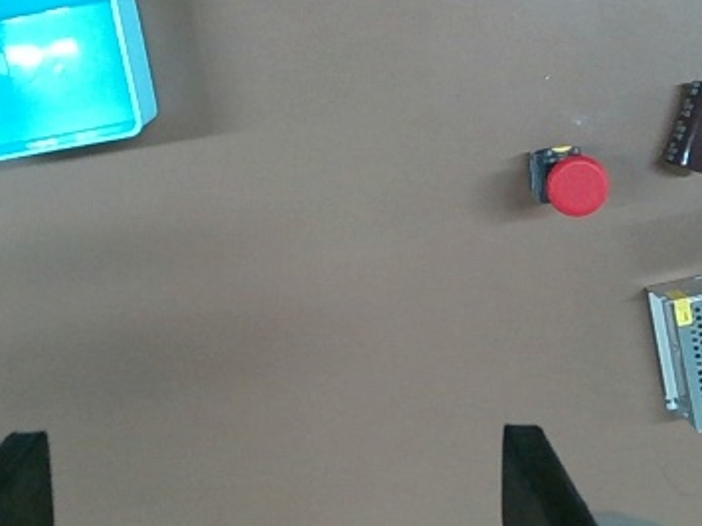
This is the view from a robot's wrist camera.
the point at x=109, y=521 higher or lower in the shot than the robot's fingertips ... lower
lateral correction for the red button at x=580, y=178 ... right
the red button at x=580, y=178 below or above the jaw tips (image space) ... above
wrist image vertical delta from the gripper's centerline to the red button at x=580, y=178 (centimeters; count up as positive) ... 2.1
